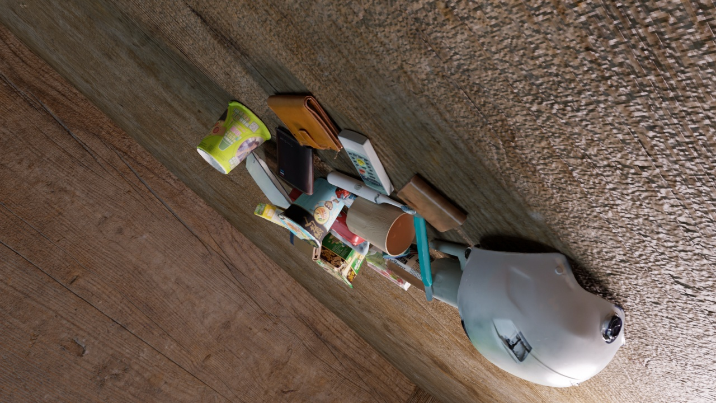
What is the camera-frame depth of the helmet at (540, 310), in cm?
75.1
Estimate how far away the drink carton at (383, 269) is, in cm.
123.2
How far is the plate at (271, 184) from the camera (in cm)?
119.1
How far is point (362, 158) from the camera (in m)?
0.818
